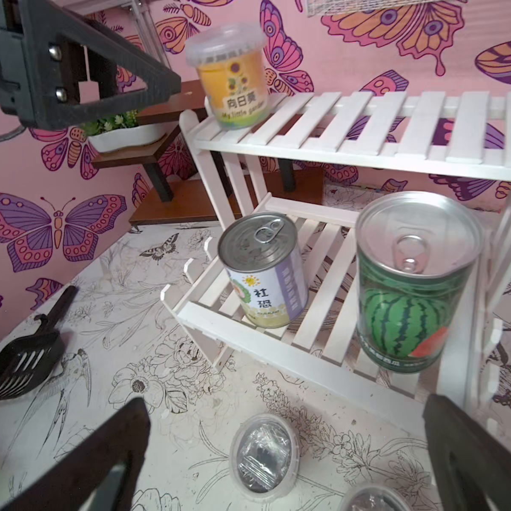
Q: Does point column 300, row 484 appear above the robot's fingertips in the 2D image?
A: no
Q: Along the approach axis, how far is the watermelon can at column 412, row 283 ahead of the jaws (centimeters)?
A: about 7.9 cm
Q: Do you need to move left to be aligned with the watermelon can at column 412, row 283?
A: no
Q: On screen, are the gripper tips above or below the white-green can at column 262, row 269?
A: below
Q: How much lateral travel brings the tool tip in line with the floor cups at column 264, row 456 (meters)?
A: 0.024 m to the left
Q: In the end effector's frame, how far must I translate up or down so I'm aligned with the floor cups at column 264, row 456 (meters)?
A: 0.207 m down
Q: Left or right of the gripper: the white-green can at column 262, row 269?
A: left
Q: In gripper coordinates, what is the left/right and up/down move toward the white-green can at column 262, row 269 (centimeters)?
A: 2.3 cm to the left, then 3.1 cm down
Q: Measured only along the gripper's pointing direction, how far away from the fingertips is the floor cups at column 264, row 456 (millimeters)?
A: about 106 mm
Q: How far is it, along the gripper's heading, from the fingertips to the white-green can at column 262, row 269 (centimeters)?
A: about 14.3 cm
